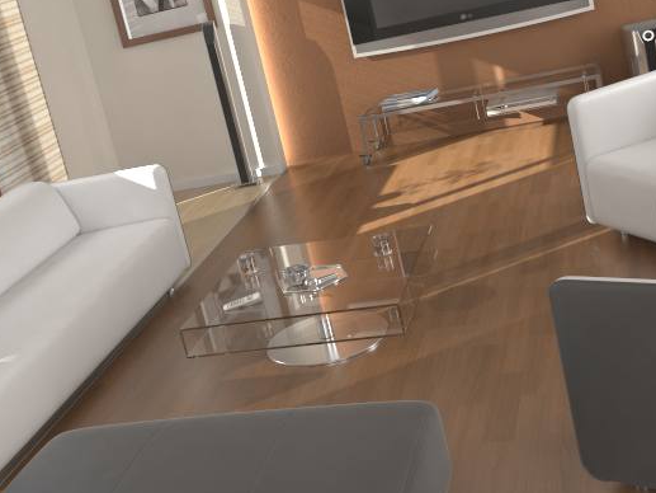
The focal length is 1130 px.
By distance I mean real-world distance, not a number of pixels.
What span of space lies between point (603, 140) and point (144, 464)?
112 inches

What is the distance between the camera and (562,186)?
6.21 metres

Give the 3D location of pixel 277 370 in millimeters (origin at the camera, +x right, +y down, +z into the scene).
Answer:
(-211, 508, 4659)

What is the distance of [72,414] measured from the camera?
15.3ft

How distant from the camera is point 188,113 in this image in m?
8.01

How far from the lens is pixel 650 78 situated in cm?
526

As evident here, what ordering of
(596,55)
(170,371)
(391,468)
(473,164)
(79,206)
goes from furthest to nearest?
(596,55), (473,164), (79,206), (170,371), (391,468)

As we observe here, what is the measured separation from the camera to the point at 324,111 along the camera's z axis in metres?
8.05

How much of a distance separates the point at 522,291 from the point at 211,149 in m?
3.69

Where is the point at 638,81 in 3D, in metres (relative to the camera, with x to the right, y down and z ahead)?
(1.40, -0.75, 5.24)

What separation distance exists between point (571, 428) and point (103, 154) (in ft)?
16.8

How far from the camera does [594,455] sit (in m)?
3.28

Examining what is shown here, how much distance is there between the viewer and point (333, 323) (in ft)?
14.8

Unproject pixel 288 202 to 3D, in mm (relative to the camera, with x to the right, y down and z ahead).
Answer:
(-252, -279, 7178)

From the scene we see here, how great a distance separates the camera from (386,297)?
14.2 feet

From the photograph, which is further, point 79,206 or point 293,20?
point 293,20

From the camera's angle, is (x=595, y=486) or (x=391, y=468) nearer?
(x=391, y=468)

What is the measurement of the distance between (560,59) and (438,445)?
4.79 meters

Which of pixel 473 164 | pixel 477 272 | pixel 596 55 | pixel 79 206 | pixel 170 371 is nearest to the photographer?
pixel 170 371

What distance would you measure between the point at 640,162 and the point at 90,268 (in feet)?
8.30

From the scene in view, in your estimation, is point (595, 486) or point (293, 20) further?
point (293, 20)

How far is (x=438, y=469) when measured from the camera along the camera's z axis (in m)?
3.26

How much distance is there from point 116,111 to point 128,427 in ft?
16.1
